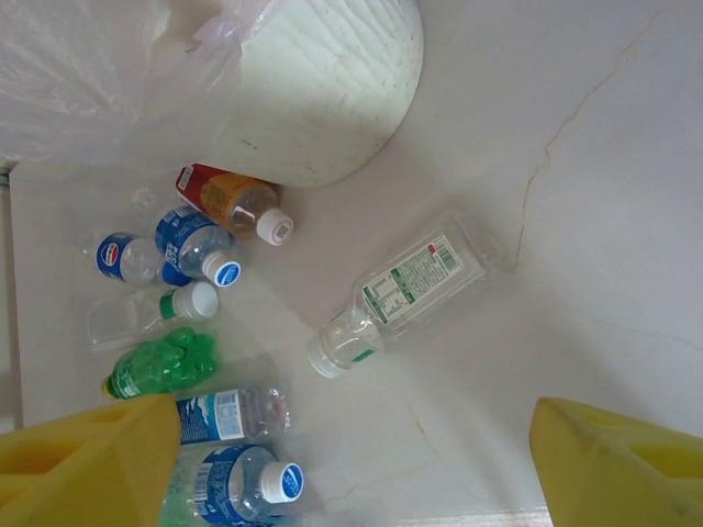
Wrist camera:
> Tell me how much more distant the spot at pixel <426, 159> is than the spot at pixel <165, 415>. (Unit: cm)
Roughly 26.5 centimetres.
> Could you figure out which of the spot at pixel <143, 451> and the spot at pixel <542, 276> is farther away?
That's the spot at pixel <542, 276>.
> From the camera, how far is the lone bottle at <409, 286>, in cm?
Around 28.7 centimetres.
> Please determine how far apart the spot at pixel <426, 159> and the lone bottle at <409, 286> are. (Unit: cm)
It comes to 12.3 centimetres.
